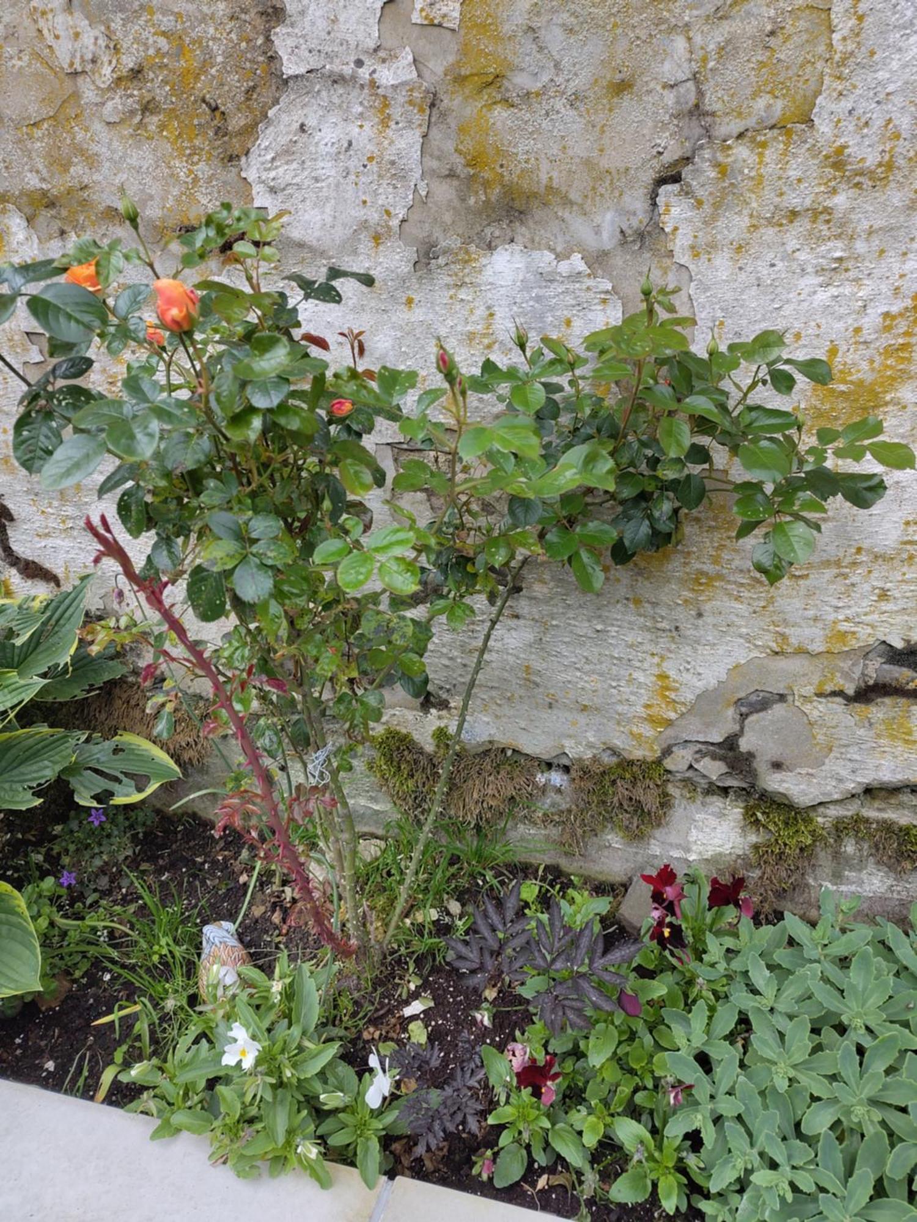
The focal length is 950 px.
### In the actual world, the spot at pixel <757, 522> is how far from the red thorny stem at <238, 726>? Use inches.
Approx. 21.5in.

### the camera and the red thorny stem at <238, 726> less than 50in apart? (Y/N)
Y.

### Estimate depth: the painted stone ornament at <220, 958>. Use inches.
Approx. 44.9in.

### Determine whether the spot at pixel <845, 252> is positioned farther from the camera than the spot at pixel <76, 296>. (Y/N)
Y.

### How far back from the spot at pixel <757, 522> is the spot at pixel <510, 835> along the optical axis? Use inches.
Approx. 13.1in.

